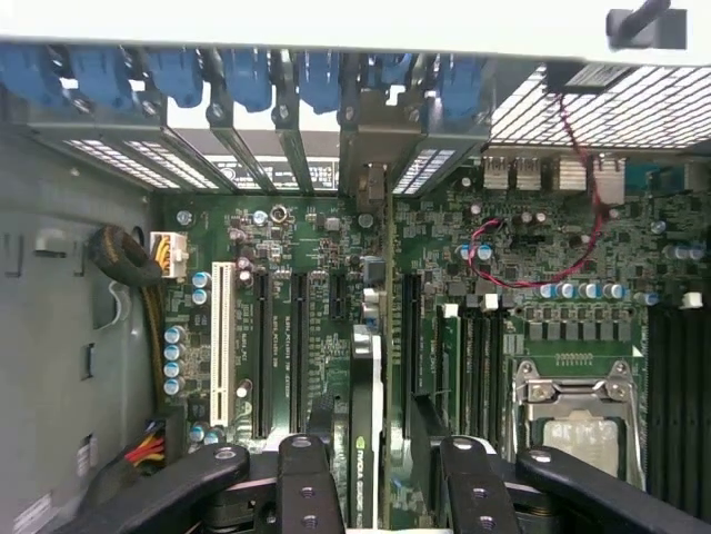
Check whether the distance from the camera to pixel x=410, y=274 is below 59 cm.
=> Yes
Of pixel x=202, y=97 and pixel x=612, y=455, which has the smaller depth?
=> Pixel x=202, y=97
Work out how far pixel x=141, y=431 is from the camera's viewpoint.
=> About 22.8 cm
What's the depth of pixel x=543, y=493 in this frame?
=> About 9.2 cm
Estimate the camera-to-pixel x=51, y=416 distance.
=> About 15.8 cm
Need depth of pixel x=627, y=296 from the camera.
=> About 25.1 cm
